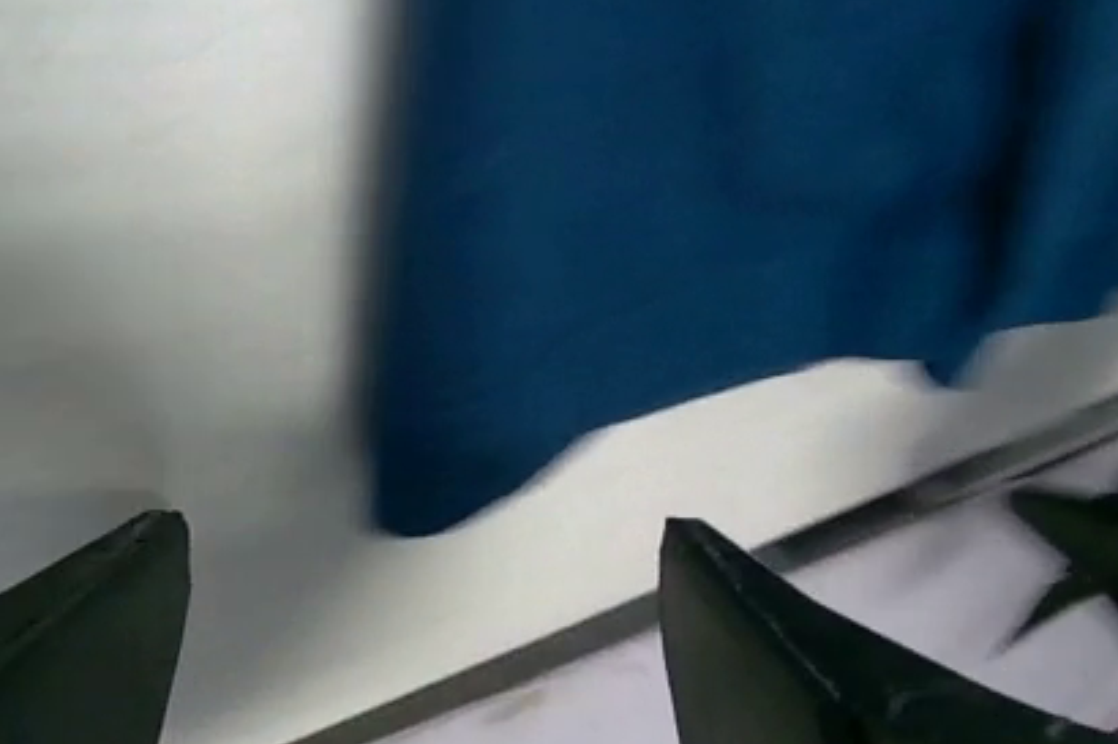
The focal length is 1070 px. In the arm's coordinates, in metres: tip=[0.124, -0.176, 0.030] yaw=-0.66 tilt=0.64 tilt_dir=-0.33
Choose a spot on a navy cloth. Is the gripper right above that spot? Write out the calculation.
Navy cloth: pixel (794, 47)
Going straight down, the gripper lands at: (349, 465)
Error right in the picture ≈ 0.077 m
Error up in the picture ≈ 0.049 m
Picture right, in the arm's axes = (cos(yaw), sin(yaw)) = (cos(-0.66), sin(-0.66)) = (0.790, -0.613)
Picture up, in the arm's axes = (-sin(yaw), cos(yaw)) = (0.613, 0.790)
Move = error right · picture right + error up · picture up = 0.077 · (0.790, -0.613) + 0.049 · (0.613, 0.790) = (0.091, -0.008) m
Target = tip + move = (0.124, -0.176) + (0.091, -0.008) = (0.215, -0.184) m
Length of the move = √(0.091² + (-0.008)²) = 0.091 m
Lined up (within 0.02 m)? 0.091 ≥ 0.02, so no
